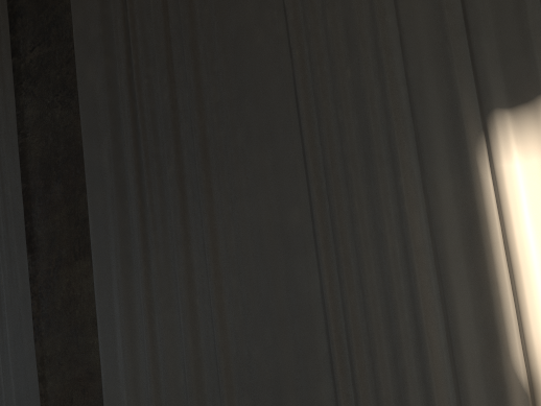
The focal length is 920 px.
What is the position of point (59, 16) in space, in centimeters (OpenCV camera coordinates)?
(-239, -207, 1071)

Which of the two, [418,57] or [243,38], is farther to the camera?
[243,38]

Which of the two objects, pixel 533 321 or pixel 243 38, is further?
pixel 243 38

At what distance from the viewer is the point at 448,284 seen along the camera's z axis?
7.35 m

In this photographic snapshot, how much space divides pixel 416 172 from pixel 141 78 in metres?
3.22

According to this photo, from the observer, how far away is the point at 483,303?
7.21 metres

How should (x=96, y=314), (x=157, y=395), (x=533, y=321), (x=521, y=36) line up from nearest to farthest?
(x=533, y=321) < (x=521, y=36) < (x=157, y=395) < (x=96, y=314)

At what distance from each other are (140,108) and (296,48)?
1794 millimetres

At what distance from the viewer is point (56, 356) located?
9608mm

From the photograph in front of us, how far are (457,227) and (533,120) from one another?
941 mm

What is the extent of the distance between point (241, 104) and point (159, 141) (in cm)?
101

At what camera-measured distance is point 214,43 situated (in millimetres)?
9238

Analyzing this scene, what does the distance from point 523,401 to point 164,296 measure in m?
3.52

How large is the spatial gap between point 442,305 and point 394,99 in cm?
178

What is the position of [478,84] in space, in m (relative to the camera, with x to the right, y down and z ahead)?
(1.63, -0.90, 7.76)

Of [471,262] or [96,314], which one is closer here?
[471,262]

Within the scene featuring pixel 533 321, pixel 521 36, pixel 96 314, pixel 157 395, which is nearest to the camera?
pixel 533 321

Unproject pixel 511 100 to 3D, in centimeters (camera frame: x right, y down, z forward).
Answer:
(183, -75, 753)

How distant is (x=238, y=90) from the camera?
893 cm

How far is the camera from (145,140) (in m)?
9.38

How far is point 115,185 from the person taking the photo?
31.1 feet

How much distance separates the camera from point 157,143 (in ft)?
30.7

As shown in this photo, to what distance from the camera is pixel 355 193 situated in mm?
7999
